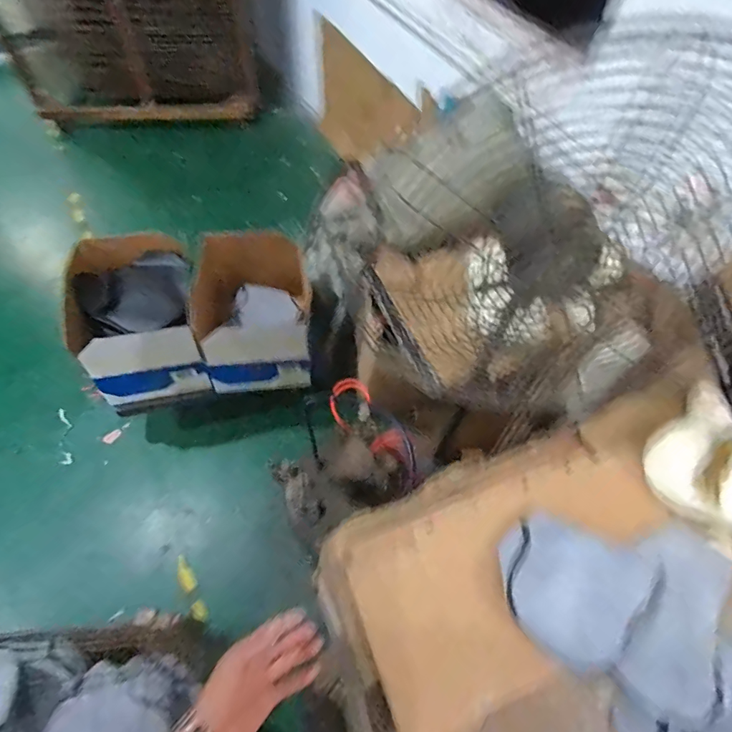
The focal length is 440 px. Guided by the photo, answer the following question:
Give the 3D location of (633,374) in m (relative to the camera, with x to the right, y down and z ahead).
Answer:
(0.720, 0.024, 1.184)

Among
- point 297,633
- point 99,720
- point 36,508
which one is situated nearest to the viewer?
point 297,633

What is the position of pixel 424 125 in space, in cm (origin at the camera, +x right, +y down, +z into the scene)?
(24.4, -100.6, 184.1)

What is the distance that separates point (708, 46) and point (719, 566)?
3.832 feet

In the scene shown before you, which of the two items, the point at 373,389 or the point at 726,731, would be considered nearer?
the point at 726,731

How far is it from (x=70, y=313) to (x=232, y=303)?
524 mm

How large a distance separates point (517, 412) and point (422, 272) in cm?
61.8

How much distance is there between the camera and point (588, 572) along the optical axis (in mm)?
646

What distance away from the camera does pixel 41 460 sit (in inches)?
65.50

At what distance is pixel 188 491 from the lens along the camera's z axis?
5.082 ft

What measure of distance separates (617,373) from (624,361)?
0.117 feet

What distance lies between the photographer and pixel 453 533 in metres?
0.75

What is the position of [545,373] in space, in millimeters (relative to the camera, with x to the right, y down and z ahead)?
(436, 18, 1068)

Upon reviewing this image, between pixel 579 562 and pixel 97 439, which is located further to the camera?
pixel 97 439

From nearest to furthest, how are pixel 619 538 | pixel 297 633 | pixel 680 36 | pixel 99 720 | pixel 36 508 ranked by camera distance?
pixel 297 633
pixel 619 538
pixel 99 720
pixel 680 36
pixel 36 508

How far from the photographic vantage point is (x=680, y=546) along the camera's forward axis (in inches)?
26.67

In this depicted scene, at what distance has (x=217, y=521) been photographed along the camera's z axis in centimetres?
149.1

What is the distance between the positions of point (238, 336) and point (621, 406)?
3.501ft

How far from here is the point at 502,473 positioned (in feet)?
2.64

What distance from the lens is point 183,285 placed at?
150.1 cm

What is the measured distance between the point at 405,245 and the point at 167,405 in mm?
973

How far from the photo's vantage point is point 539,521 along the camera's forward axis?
0.70 meters

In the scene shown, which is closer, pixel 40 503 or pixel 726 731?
pixel 726 731
